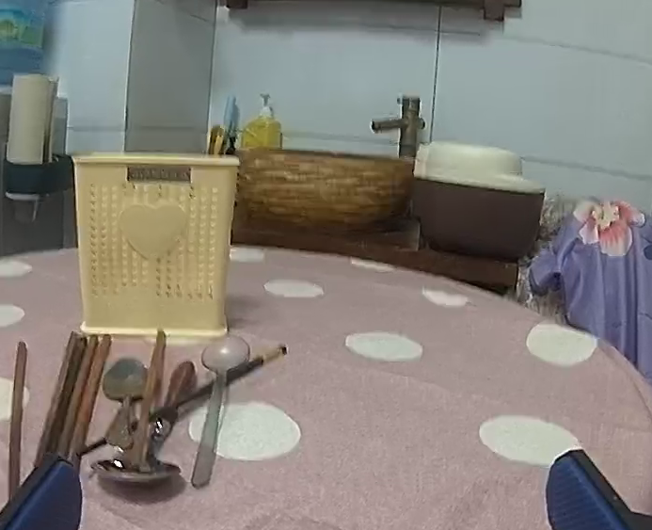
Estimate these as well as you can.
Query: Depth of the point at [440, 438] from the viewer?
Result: 36.0 cm.
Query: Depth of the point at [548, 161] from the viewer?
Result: 135.7 cm.
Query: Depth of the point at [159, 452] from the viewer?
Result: 31.4 cm.
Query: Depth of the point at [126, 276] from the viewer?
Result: 48.2 cm.
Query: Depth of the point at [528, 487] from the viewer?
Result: 30.2 cm.
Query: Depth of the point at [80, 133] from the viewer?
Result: 117.7 cm.
